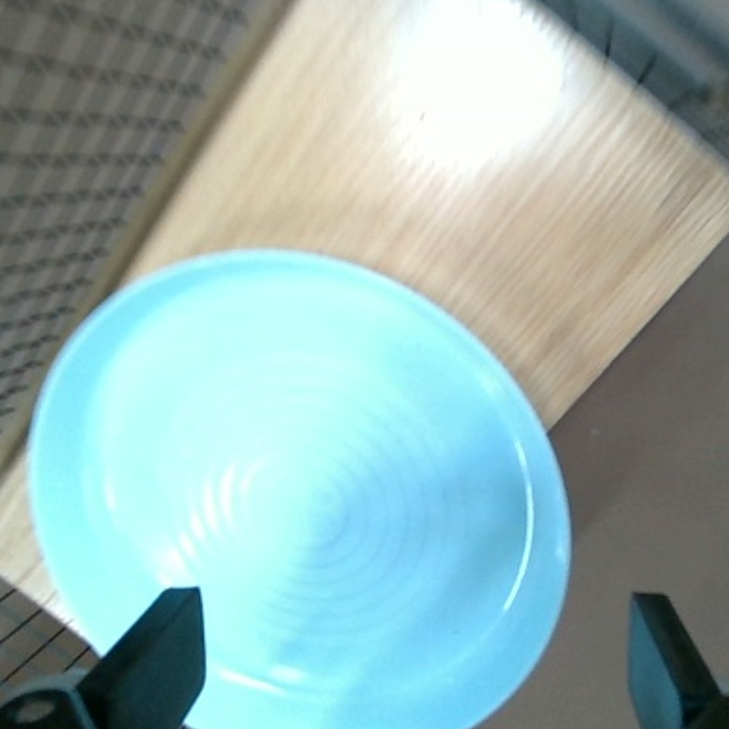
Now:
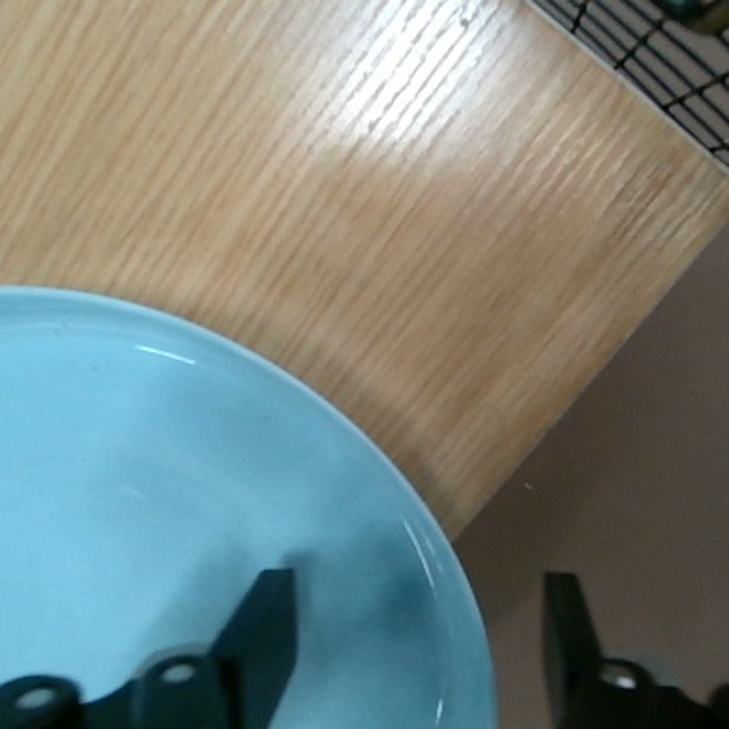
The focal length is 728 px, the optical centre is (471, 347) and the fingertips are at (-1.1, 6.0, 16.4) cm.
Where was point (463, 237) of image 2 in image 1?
[558, 224]
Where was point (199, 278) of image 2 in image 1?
[380, 247]
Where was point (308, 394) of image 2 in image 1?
[453, 326]
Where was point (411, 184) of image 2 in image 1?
[525, 187]
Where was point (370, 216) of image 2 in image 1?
[496, 209]
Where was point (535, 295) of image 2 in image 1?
[605, 266]
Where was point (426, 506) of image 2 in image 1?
[528, 405]
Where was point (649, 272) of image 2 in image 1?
[685, 252]
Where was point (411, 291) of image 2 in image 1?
[520, 262]
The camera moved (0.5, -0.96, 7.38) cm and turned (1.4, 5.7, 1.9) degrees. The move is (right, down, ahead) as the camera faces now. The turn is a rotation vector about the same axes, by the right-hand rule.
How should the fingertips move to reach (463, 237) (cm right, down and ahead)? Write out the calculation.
Match in image 1: (558, 224)
Lens distortion: small
Corrected for the turn = (558, 224) rotated by (-1.4, -5.7, -1.9) degrees = (481, 241)
Disparity in x = 481 - 463 = 18 px
Pixels from centre = 481 - 471 = 10 px
Depth = (focal length * move right - pixels from centre * move ahead) / disparity = (728 * 0.5 - 10 * 7.38) / 18 = (364 - 73.8) / 18 = 290.2 / 18 = 16.1 cm
Right of the camera = (x - centre x) * depth / focal length = (463 - 471) * 16.1 / 728 = -0.2 cm
Down from the camera = (y - centre y) * depth / focal length = (237 - 347) * 16.1 / 728 = -2.4 cm
Offset = (right, down, depth) - fingertips = (-0.2, -2.4, 16.1) - (-1.1, 6.0, 16.4) = (0.9, -8.4, -0.3) cm
If I closed now, would that point be between the fingertips? no
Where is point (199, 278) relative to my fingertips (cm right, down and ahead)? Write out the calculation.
Match in image 1: (380, 247)
Lens distortion: small
Corrected for the turn = (380, 247) rotated by (-1.4, -5.7, -1.9) degrees = (303, 268)
Disparity in x = 303 - 199 = 104 px
Pixels from centre = 303 - 471 = -168 px
Depth = (focal length * move right - pixels from centre * move ahead) / disparity = (728 * 0.5 - (-168) * 7.38) / 104 = (364 - (-1239.84)) / 104 = 1603.84 / 104 = 15.4 cm
Right of the camera = (x - centre x) * depth / focal length = (199 - 471) * 15.4 / 728 = -5.8 cm
Down from the camera = (y - centre y) * depth / focal length = (278 - 347) * 15.4 / 728 = -1.5 cm
Offset = (right, down, depth) - fingertips = (-5.8, -1.5, 15.4) - (-1.1, 6.0, 16.4) = (-4.7, -7.5, -1.0) cm
If I closed now, would that point be between the fingertips? no
